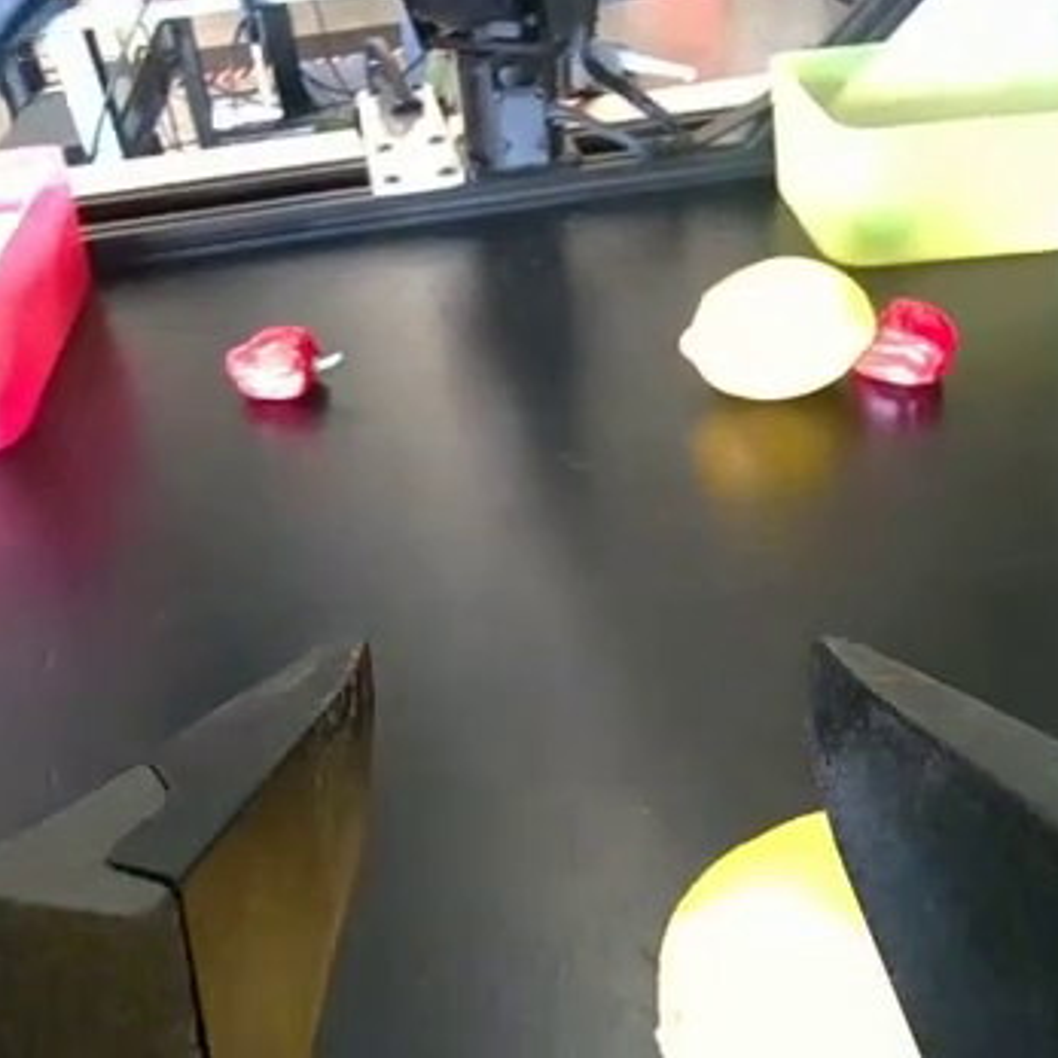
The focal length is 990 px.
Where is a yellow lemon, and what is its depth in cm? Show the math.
Position in the image: (782, 330)
Edge pixels: (719, 388), (838, 270)
Apparent size = √((838 − 719)² + (388 − 270)²) = 168 px
Real size ≈ 6.0 cm
Distance from the camera = focal length × real size ÷ apparent size = 990 × 6.0 ÷ 168 = 35.4 cm
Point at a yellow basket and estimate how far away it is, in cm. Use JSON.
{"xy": [949, 175], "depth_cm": 42.6}
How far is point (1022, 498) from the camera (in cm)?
33.0
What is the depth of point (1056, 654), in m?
0.28
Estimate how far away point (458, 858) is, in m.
0.24
